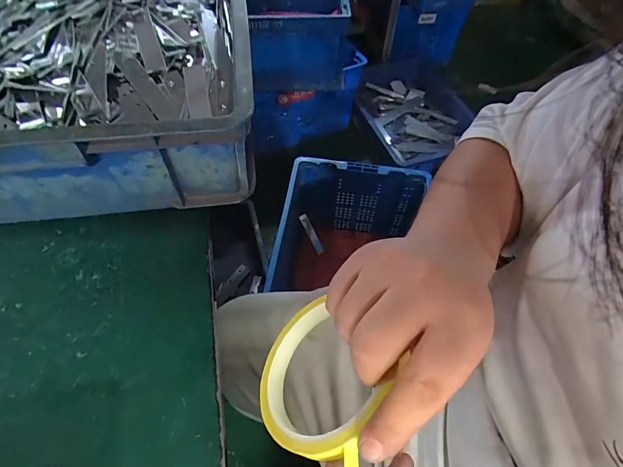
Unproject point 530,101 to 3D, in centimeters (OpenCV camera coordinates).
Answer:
(19.0, -11.5, 31.6)

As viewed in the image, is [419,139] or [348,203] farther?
[419,139]

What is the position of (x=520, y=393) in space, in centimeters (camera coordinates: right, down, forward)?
(14.4, 11.0, 25.1)

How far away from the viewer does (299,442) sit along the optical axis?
186 millimetres

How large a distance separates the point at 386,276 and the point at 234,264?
43.77 inches

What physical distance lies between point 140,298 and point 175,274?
0.133 ft

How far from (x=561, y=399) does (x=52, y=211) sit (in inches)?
19.50

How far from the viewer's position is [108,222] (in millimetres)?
417

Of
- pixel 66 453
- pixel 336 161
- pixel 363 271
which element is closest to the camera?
pixel 363 271

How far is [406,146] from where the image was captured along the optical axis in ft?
4.72

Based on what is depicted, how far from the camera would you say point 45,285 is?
37.4 centimetres

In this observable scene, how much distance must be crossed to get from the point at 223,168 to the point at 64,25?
0.35m

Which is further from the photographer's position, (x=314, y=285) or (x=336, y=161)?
(x=314, y=285)

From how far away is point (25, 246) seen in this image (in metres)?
0.40

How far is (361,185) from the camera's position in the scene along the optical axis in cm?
110.6

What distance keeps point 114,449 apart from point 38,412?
77 mm

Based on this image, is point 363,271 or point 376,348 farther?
point 363,271

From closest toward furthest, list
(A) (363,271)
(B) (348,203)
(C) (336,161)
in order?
(A) (363,271) < (C) (336,161) < (B) (348,203)

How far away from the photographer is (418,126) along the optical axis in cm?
149.7

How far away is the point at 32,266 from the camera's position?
15.18 inches

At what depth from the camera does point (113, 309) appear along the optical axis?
364 mm

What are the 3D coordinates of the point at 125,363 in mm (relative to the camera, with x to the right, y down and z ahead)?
(-170, 119, 333)
